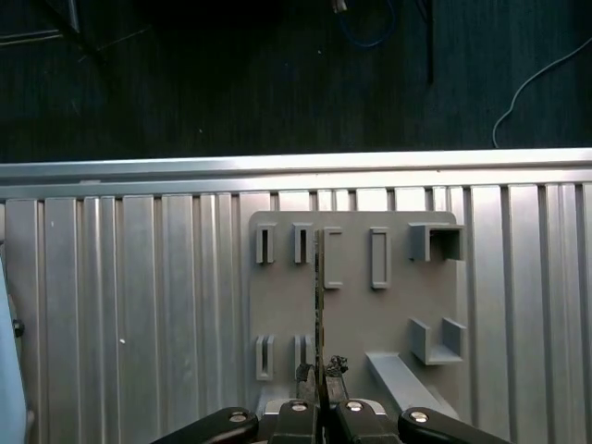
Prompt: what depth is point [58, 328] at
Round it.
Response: 14 inches

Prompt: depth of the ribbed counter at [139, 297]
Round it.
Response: 14 inches

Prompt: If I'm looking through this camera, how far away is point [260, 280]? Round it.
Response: 14 inches

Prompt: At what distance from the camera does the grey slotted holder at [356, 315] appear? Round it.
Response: 14 inches

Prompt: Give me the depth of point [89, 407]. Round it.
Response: 14 inches

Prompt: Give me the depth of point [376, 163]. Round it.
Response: 15 inches

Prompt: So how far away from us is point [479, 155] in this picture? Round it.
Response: 15 inches

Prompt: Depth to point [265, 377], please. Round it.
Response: 13 inches

